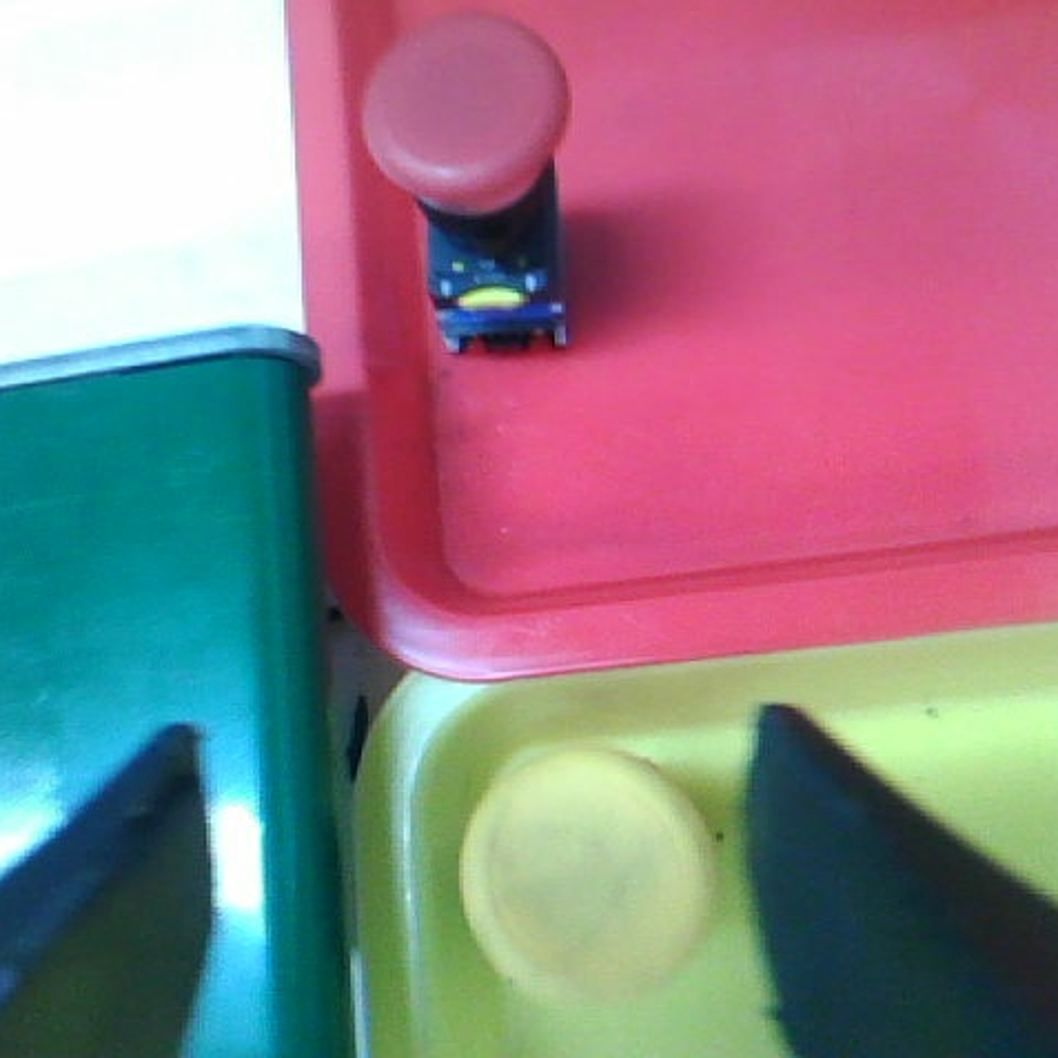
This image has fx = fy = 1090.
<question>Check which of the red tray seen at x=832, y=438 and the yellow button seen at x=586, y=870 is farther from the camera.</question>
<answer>Depth comparison of the red tray seen at x=832, y=438 and the yellow button seen at x=586, y=870: the farther is the red tray.</answer>
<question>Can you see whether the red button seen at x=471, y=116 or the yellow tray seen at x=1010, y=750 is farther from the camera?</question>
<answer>Between the yellow tray seen at x=1010, y=750 and the red button seen at x=471, y=116, the one that lies farther from the camera is the yellow tray.</answer>
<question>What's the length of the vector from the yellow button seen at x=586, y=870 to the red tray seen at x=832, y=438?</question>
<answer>The vector from the yellow button seen at x=586, y=870 to the red tray seen at x=832, y=438 has a length of 13.4 cm.</answer>
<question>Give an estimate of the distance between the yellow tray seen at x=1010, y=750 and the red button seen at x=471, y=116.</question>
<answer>The Euclidean distance from the yellow tray seen at x=1010, y=750 to the red button seen at x=471, y=116 measures 17.1 cm.</answer>
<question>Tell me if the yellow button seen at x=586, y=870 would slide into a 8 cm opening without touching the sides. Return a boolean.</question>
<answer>true</answer>
